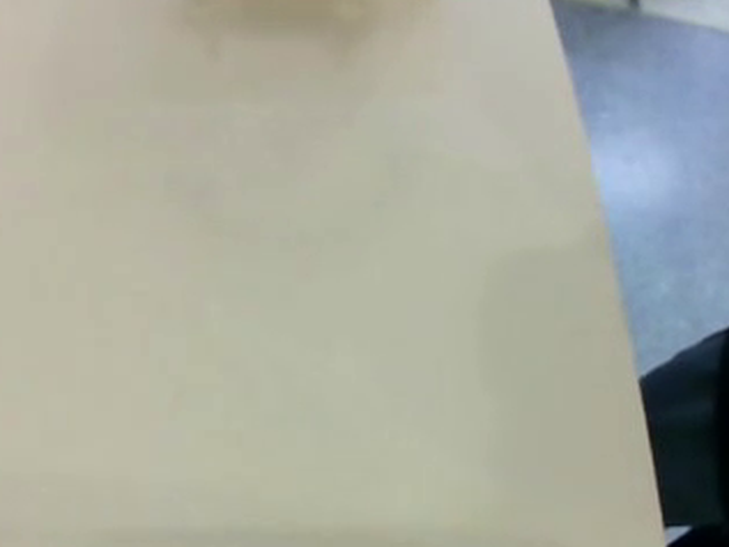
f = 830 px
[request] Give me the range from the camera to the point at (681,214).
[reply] About 193.4 centimetres
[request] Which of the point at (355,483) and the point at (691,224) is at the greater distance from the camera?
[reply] The point at (691,224)
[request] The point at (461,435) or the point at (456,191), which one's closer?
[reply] The point at (461,435)
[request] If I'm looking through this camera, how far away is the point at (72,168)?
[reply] About 60.2 centimetres
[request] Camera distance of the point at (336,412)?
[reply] About 54.5 centimetres
